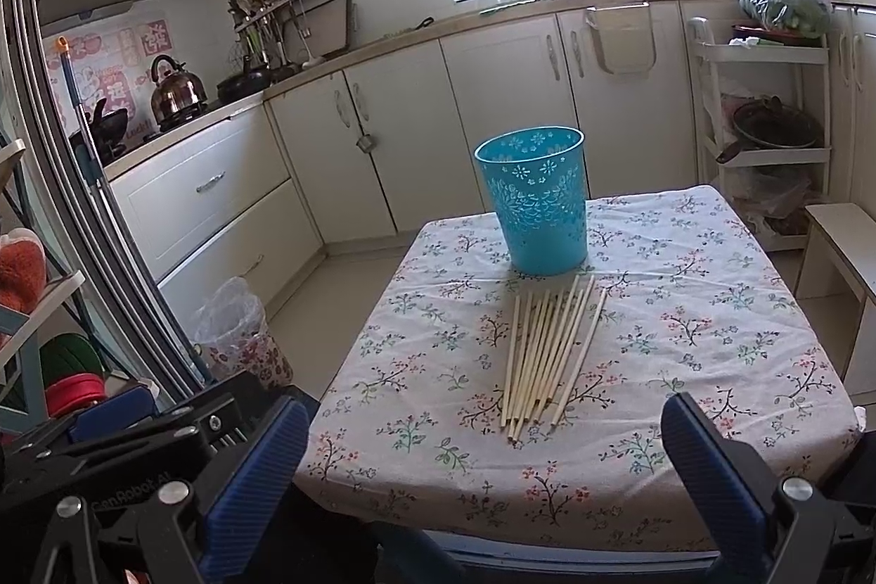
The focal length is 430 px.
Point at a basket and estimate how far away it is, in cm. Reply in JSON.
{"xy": [533, 169], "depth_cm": 44.6}
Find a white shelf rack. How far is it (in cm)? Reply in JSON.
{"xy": [709, 54], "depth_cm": 82.1}
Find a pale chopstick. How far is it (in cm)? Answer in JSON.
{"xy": [576, 372], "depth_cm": 38.0}
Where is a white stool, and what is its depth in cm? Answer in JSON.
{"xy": [849, 245], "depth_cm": 64.8}
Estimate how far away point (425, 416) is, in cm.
37.9
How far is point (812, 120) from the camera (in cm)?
90.3
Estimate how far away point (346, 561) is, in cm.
31.2
